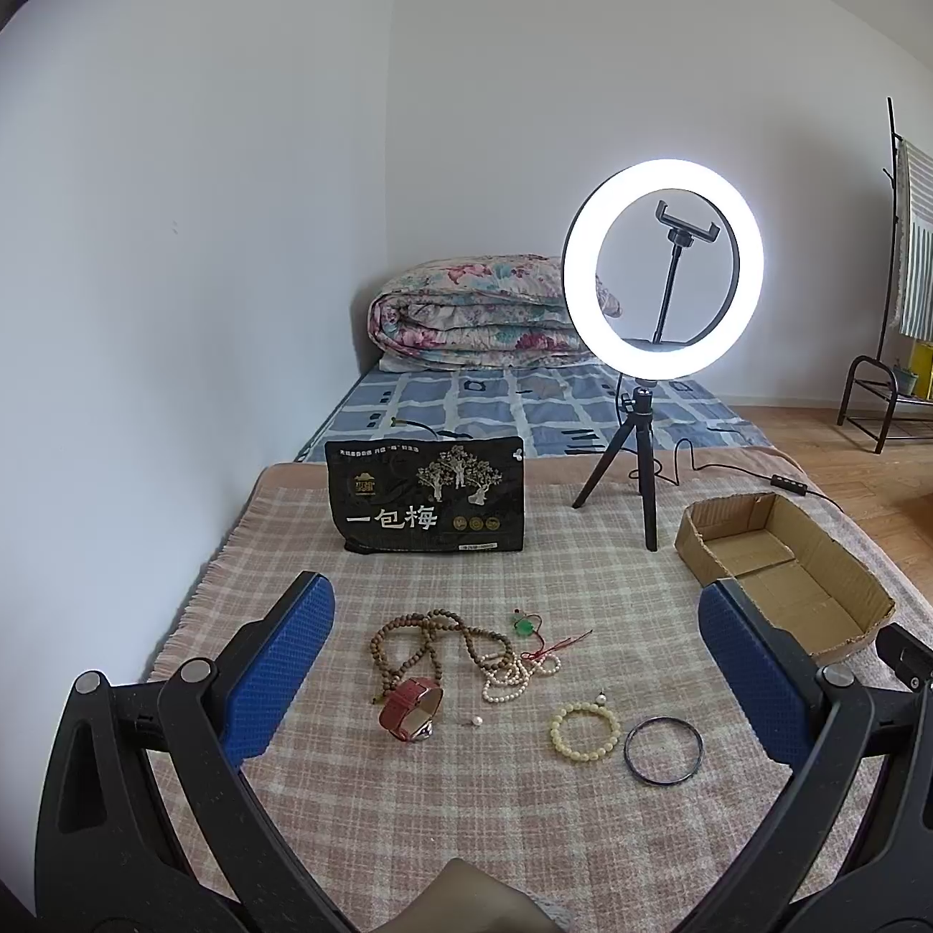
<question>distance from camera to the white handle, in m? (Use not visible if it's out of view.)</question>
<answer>not visible</answer>
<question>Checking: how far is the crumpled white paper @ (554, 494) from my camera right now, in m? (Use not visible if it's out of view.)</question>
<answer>not visible</answer>
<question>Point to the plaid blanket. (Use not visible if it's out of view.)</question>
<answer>(439, 812)</answer>
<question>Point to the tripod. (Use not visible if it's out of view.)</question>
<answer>(644, 433)</answer>
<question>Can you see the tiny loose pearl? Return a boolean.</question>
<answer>true</answer>
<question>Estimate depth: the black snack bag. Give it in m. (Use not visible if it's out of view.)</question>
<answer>0.519 metres</answer>
